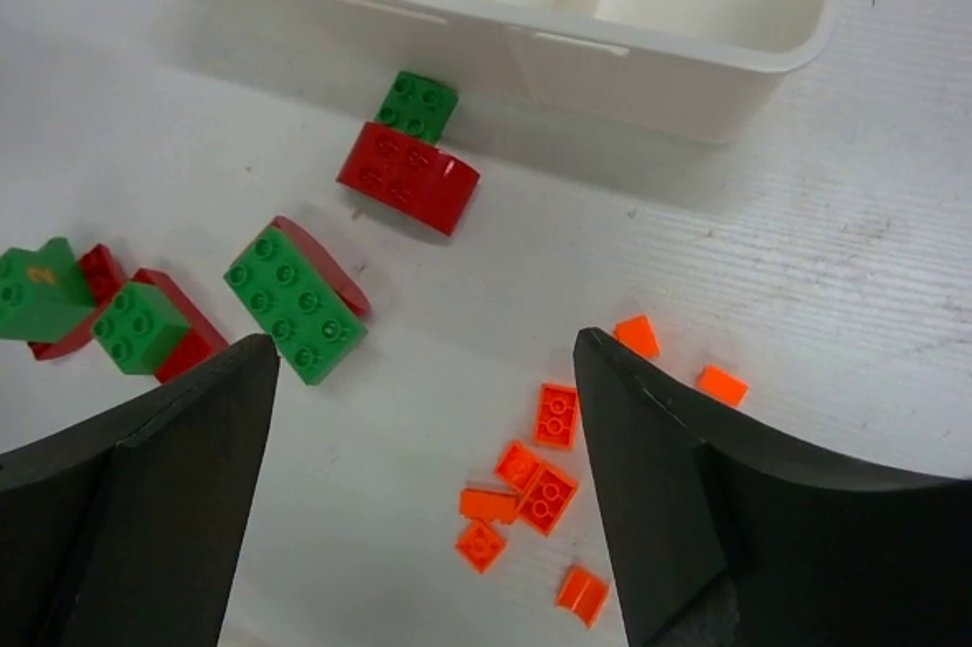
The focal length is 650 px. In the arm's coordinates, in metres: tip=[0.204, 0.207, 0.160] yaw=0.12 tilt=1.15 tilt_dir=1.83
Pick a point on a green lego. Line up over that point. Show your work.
Green lego: pixel (32, 296)
Where the gripper would land: (538, 383)
Error right in the picture ≈ -0.221 m
Error up in the picture ≈ 0.042 m
Picture right, in the arm's axes = (cos(yaw), sin(yaw)) = (cos(0.12), sin(0.12)) = (0.993, 0.120)
Picture up, in the arm's axes = (-sin(yaw), cos(yaw)) = (-0.120, 0.993)
Move = error right × picture right + error up × picture up = -0.221 × (0.993, 0.120) + 0.042 × (-0.120, 0.993) = (-0.224, 0.015) m
Goal = tip + move = (0.204, 0.207) + (-0.224, 0.015) = (-0.020, 0.222) m
Length of the move = √((-0.224)² + 0.015²) = 0.225 m
Lined up already (within 0.02 m)? 0.225 ≥ 0.02, so no
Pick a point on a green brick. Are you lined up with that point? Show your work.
Green brick: pixel (314, 329)
Where the gripper would land: (538, 383)
Error right in the picture ≈ -0.080 m
Error up in the picture ≈ 0.021 m
Picture right, in the arm's axes = (cos(yaw), sin(yaw)) = (cos(0.12), sin(0.12)) = (0.993, 0.120)
Picture up, in the arm's axes = (-sin(yaw), cos(yaw)) = (-0.120, 0.993)
Move = error right × picture right + error up × picture up = -0.080 × (0.993, 0.120) + 0.021 × (-0.120, 0.993) = (-0.082, 0.011) m
Goal = tip + move = (0.204, 0.207) + (-0.082, 0.011) = (0.122, 0.218) m
Length of the move = √((-0.082)² + 0.011²) = 0.083 m
Lined up (within 0.02 m)? 0.083 ≥ 0.02, so no
